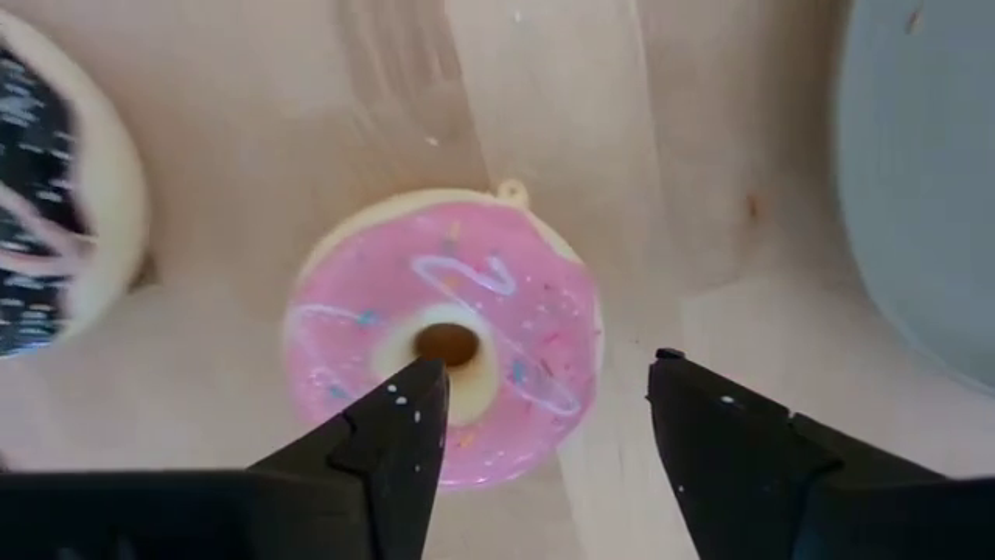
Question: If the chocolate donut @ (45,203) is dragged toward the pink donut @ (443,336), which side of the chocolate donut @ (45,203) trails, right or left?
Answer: Left

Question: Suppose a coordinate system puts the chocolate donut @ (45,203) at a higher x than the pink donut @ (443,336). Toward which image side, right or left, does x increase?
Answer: Left

